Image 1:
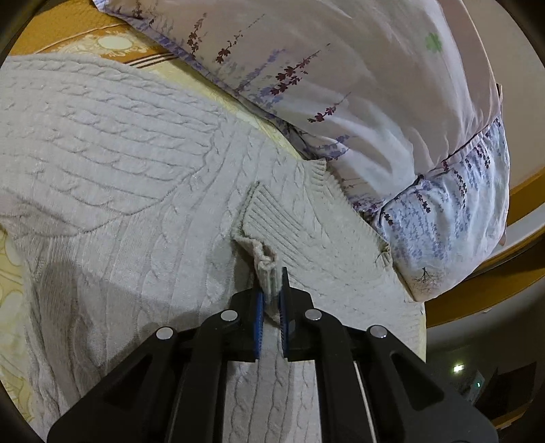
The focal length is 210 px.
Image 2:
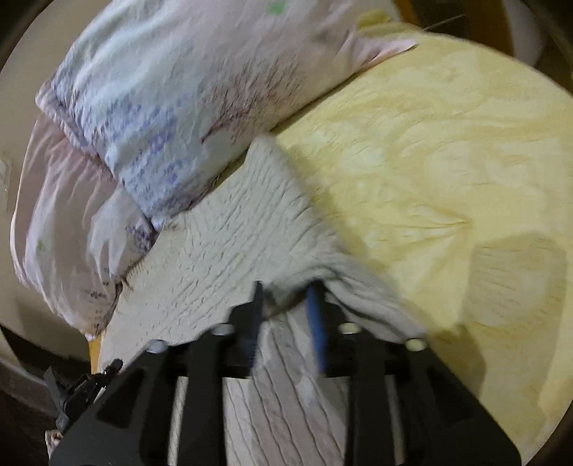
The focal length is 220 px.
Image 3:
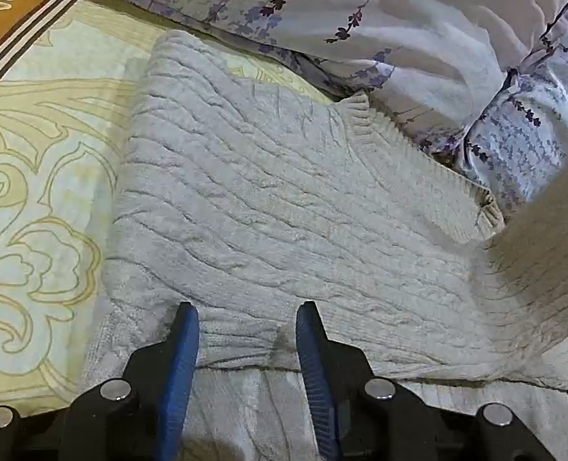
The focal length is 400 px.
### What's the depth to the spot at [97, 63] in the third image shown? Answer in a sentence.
The camera is separated from the spot at [97, 63] in the third image shown by 16.8 cm.

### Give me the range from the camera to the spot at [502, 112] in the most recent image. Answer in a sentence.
The camera sees the spot at [502, 112] in the most recent image at a depth of 33.2 cm.

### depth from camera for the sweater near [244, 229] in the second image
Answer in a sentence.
Seen from the camera, the sweater near [244, 229] in the second image lies at a depth of 17.9 cm.

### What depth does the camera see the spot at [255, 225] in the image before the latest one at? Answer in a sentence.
The camera is separated from the spot at [255, 225] in the image before the latest one by 16.8 cm.

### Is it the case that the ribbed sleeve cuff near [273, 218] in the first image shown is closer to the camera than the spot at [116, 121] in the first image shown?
No.

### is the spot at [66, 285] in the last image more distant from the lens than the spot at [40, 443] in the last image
Yes.

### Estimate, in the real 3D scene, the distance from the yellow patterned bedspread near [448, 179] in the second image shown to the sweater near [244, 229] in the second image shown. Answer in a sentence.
The distance separating the yellow patterned bedspread near [448, 179] in the second image shown and the sweater near [244, 229] in the second image shown is roughly 15.8 cm.

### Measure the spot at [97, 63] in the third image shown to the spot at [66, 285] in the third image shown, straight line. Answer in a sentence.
The real-world distance between the spot at [97, 63] in the third image shown and the spot at [66, 285] in the third image shown is approximately 11.8 cm.

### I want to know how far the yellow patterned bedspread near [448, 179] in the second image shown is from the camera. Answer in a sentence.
The camera depth at the yellow patterned bedspread near [448, 179] in the second image shown is 10.9 cm.

